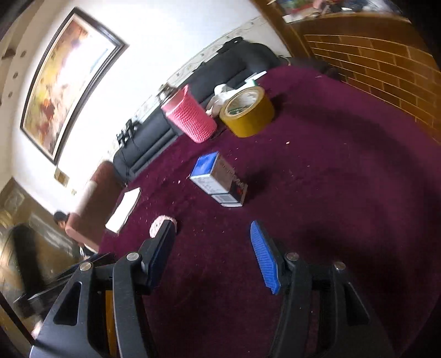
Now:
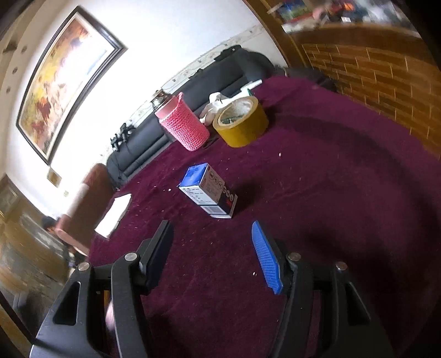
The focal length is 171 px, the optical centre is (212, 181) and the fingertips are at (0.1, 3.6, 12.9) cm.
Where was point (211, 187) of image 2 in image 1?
[222, 175]
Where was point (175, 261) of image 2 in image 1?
[187, 251]
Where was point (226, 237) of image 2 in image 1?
[237, 225]
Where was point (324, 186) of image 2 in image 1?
[332, 173]
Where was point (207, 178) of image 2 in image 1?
[217, 167]
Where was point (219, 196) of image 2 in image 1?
[230, 184]
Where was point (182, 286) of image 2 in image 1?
[194, 276]
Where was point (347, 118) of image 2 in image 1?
[353, 107]
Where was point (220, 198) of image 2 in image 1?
[231, 186]
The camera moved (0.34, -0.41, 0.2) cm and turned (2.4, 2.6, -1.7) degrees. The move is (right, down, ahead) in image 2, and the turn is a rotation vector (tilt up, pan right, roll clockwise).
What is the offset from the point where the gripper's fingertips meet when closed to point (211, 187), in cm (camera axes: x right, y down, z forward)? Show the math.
Match in image 1: (222, 175)
Lens distortion: small
With the camera's turn undone = (222, 175) rotated by (-2.4, -2.6, 1.7) degrees = (214, 182)
Disparity in y = 182 − 187 = -5 px, too small to triangulate
Depth by eye ≈ 20.1 cm
Right of the camera = (x − centre x) × depth / focal length = (211 − 212) × 20.1 / 171 = -0.1 cm
Down from the camera = (y − centre y) × depth / focal length = (187 − 181) × 20.1 / 171 = 0.7 cm
Offset = (right, down, depth) − fingertips = (-0.1, 0.7, 20.1) − (0.1, 3.6, 12.9) = (-0.2, -2.9, 7.2) cm
Between the fingers? no
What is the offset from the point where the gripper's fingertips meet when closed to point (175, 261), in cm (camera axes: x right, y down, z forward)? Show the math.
Match in image 1: (187, 251)
Lens distortion: small
With the camera's turn undone = (187, 251) rotated by (-2.4, -2.6, 1.7) degrees = (176, 259)
Disparity in y = 259 − 261 = -2 px, too small to triangulate
Depth by eye ≈ 23.3 cm
Right of the camera ≈ -5.5 cm
Down from the camera ≈ 12.1 cm
Offset = (right, down, depth) − fingertips = (-5.5, 12.1, 23.3) − (0.1, 3.6, 12.9) = (-5.6, 8.5, 10.4) cm
Between the fingers? no
